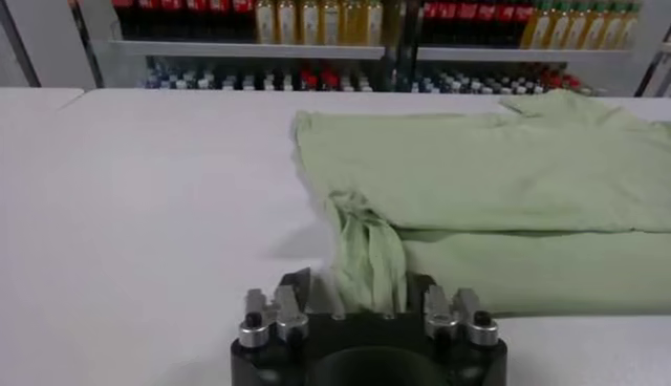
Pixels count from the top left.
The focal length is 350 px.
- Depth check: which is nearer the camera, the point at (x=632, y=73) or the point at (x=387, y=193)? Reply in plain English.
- It looks like the point at (x=387, y=193) is nearer.
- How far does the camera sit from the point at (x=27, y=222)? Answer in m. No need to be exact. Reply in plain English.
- Maybe 0.27 m.
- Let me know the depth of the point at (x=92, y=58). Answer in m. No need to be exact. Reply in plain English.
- About 1.02 m.
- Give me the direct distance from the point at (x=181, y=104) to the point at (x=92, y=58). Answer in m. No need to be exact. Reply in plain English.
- The distance is about 0.80 m.
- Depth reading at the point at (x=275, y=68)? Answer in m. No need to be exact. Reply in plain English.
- 1.39 m or so.
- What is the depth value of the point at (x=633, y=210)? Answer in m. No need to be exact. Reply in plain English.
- The point at (x=633, y=210) sits about 0.33 m away.
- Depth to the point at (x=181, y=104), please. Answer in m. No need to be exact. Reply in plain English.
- Close to 0.48 m.
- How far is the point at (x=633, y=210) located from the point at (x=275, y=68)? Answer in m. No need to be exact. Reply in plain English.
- Straight line: 1.30 m.
